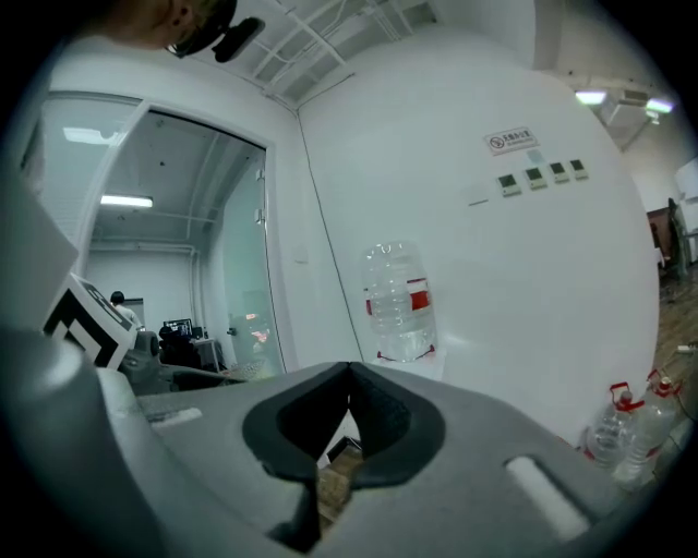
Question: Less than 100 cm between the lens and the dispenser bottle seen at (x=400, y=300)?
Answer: yep

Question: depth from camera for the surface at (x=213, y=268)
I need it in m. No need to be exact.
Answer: ~2.68 m

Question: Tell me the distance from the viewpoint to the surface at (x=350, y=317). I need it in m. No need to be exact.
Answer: ~0.93 m

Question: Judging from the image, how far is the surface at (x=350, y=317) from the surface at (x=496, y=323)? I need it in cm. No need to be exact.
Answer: ~72 cm

